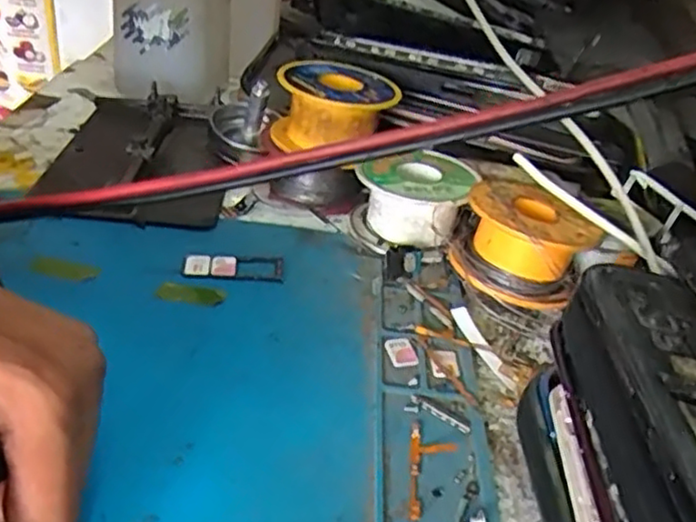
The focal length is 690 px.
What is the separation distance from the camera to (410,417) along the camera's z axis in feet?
0.687

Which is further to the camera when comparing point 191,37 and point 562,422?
point 191,37

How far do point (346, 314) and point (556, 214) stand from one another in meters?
0.094

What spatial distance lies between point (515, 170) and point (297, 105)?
100 millimetres

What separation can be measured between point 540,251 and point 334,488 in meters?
0.118

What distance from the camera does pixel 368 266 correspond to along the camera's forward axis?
0.275 metres

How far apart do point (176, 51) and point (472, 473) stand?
0.928ft

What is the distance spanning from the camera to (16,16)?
1398 mm

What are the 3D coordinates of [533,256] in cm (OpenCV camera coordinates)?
(6.8, -0.1, 25.2)

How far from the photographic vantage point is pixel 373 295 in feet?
0.861

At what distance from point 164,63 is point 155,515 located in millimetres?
275

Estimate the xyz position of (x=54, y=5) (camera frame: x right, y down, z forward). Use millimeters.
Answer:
(-595, -516, 1391)

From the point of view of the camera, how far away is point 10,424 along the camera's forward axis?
135 millimetres

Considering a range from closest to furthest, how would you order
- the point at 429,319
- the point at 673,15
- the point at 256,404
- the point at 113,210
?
the point at 256,404, the point at 429,319, the point at 113,210, the point at 673,15

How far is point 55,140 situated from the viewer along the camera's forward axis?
1.123 feet

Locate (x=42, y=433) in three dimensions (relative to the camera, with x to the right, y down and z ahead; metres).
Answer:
(-0.060, 0.034, 0.135)

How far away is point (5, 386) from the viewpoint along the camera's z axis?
0.445ft

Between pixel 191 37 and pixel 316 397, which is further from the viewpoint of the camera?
pixel 191 37

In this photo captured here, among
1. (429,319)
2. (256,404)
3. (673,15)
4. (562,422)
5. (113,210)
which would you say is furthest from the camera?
(673,15)

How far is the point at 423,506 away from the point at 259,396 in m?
0.060

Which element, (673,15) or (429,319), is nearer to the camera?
(429,319)

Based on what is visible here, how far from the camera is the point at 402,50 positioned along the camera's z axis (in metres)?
0.346

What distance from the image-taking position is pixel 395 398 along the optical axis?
21.6 cm
